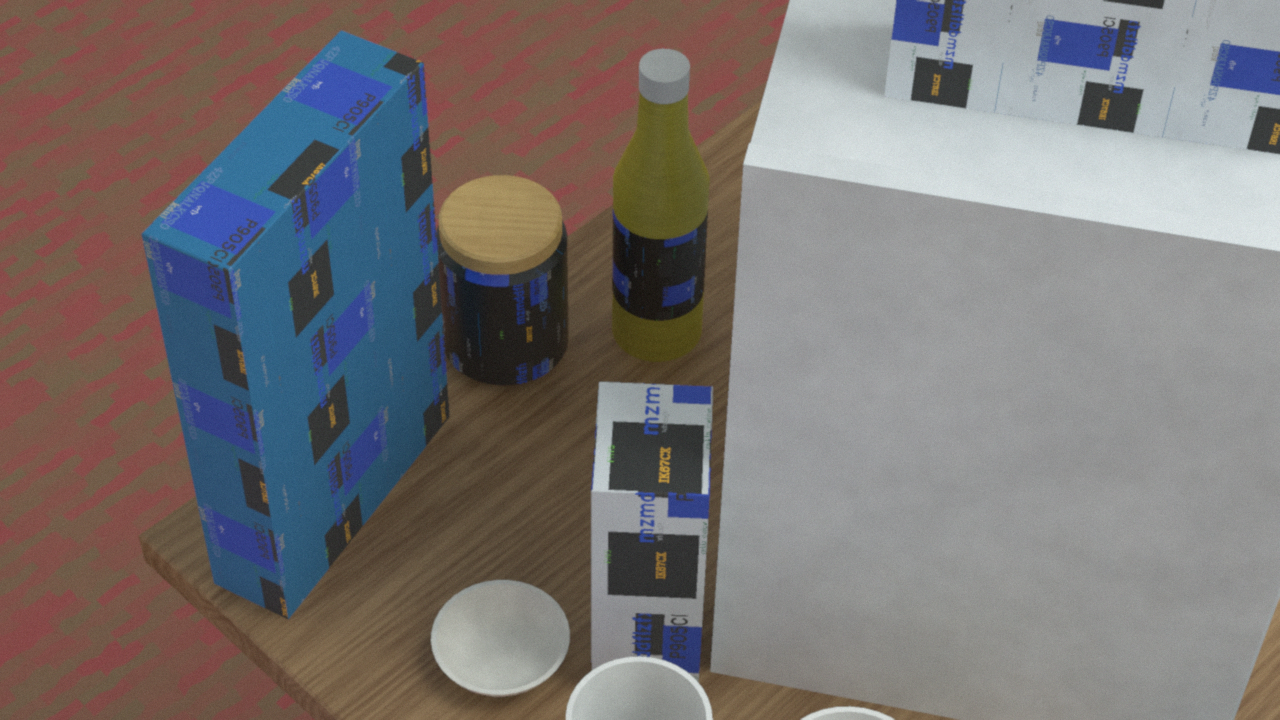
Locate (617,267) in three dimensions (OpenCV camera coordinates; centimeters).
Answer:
(-1.4, -5.9, 148.7)

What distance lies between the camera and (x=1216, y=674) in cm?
126.6

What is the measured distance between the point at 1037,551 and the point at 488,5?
2089 millimetres

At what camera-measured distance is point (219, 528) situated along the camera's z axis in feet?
4.445

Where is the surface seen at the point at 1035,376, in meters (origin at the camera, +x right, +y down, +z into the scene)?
(0.191, 0.008, 1.124)

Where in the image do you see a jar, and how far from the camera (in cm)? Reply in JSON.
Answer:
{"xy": [503, 280], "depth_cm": 143.8}

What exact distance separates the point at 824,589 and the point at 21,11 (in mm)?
2182

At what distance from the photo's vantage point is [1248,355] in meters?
1.082

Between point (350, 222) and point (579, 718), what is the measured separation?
0.966ft

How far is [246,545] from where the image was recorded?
1352 millimetres

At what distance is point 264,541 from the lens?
1338 mm

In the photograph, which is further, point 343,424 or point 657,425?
point 343,424

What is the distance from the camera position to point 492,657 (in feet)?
4.494

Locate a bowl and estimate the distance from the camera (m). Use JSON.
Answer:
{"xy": [500, 637], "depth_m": 1.379}

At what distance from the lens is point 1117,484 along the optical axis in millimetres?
1169

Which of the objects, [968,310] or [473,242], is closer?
[968,310]

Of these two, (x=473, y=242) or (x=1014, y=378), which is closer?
(x=1014, y=378)

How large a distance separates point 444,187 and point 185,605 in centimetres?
69.3

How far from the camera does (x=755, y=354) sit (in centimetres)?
115.6
